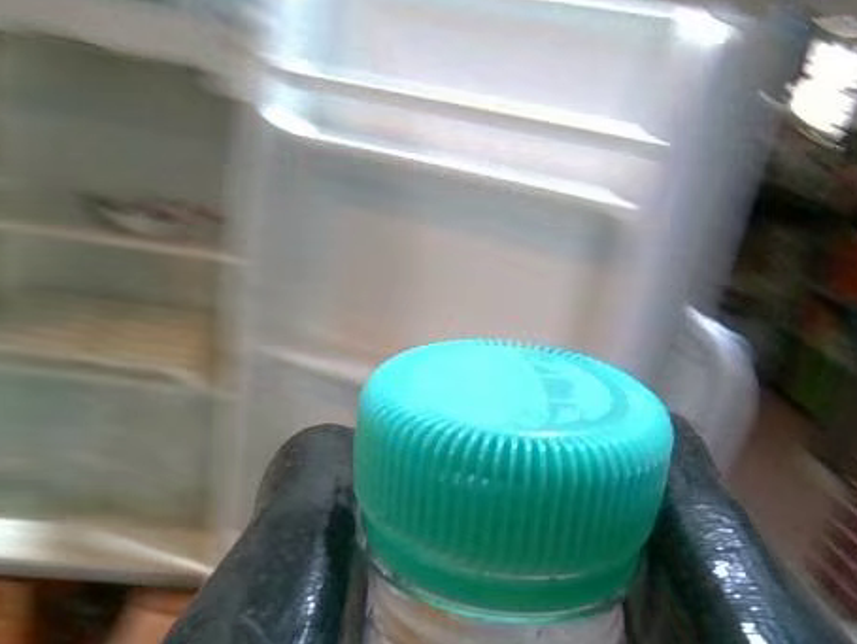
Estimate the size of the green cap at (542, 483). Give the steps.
Physical size ~ 2.9 cm
Opposite edges: (355, 460), (662, 498)
Apparent size = sqrt((662 - 355)**2 + (498 - 460)**2) = 309 px
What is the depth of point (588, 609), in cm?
7.1
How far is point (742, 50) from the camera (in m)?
0.516
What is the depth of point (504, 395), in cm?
7.2
